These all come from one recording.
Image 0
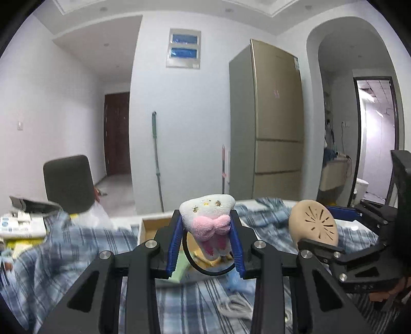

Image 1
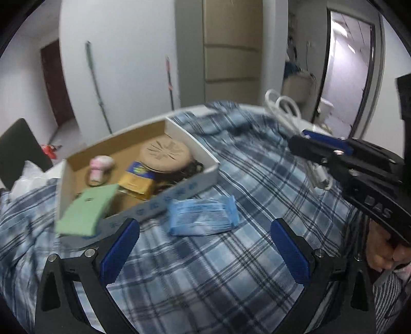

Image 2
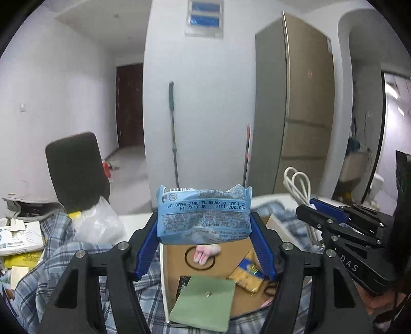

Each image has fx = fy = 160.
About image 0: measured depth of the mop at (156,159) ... 54 inches
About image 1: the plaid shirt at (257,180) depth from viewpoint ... 9 inches
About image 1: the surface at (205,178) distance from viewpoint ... 8 inches
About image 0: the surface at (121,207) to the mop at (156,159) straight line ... 51 inches
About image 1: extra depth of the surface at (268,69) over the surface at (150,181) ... 37 inches
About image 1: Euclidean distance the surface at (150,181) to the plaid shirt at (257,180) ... 6 inches
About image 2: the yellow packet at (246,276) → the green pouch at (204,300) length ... 3 inches
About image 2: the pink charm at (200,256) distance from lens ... 10 inches
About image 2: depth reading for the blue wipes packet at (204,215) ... 4 inches
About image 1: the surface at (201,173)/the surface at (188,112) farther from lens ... the surface at (188,112)
